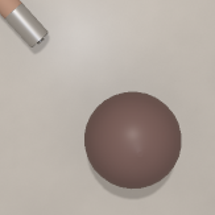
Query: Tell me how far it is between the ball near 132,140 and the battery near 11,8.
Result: I get 4.1 inches.
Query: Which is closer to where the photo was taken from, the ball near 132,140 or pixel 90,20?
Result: The closer one is the ball near 132,140.
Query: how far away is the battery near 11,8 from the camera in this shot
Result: About 10.9 inches from the camera.
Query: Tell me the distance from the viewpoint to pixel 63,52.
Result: Depth: 11.8 inches.
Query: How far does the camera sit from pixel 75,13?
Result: Around 11.7 inches.
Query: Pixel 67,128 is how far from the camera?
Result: The camera is 12.2 inches from pixel 67,128.
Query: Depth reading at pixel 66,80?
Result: Pixel 66,80 sits about 12.0 inches away.
